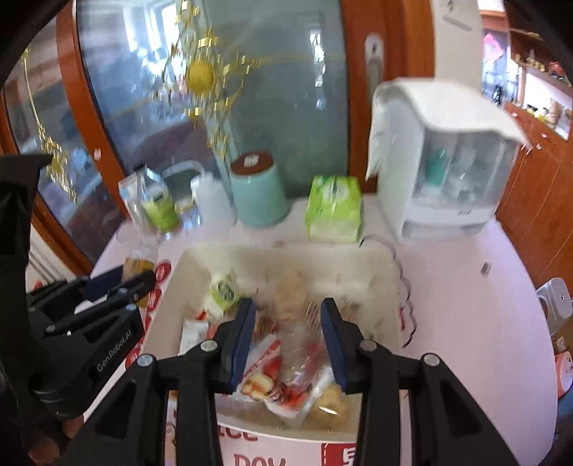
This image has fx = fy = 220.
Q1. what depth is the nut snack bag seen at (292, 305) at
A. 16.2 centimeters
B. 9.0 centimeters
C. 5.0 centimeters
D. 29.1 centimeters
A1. D.

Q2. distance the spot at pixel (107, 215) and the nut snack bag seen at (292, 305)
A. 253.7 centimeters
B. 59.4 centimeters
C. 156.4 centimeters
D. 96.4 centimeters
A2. C.

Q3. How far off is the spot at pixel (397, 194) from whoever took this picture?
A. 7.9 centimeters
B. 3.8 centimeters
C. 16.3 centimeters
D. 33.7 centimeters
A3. D.

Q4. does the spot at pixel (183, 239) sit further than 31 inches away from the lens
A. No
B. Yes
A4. A.

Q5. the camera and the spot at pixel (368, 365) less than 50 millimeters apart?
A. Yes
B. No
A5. B.

